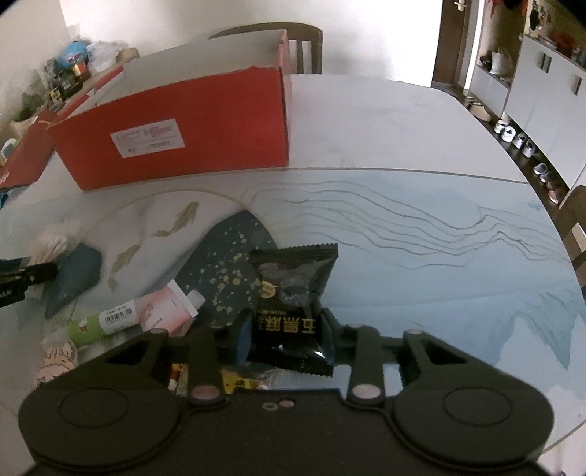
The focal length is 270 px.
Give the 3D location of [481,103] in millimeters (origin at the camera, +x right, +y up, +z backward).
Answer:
(1835, 1392, -1805)

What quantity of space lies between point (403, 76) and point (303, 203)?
1114mm

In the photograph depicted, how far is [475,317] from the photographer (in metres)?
0.165

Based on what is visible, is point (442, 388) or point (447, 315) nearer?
point (442, 388)

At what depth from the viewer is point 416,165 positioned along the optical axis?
0.862 ft

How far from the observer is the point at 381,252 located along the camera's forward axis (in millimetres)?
204

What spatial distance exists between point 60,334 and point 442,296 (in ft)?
1.066

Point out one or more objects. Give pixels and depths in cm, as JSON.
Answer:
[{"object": "black foil snack packet", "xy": [293, 304], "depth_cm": 13.1}]

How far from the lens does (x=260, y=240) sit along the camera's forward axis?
0.717 feet

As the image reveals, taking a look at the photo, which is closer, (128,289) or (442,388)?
(442,388)

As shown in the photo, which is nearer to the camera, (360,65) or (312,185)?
(312,185)

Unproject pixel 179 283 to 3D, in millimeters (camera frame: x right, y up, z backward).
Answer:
(-84, -26, -200)

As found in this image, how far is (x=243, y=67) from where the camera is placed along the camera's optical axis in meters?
0.344

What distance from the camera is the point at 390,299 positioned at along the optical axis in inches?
7.14

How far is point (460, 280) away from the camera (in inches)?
7.21

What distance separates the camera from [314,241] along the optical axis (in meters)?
0.214

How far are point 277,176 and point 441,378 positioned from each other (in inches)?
9.28
